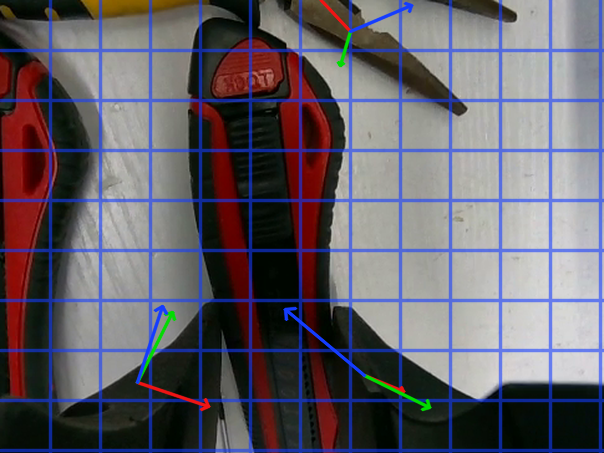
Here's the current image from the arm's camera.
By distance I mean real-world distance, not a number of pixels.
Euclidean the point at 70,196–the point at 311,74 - 7 centimeters
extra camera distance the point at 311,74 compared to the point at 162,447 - 5 centimeters
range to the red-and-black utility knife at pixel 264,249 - 13 centimeters
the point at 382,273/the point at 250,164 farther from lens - the point at 382,273
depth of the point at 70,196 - 12 centimeters
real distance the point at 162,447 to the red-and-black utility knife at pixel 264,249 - 6 centimeters
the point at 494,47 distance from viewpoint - 14 centimeters
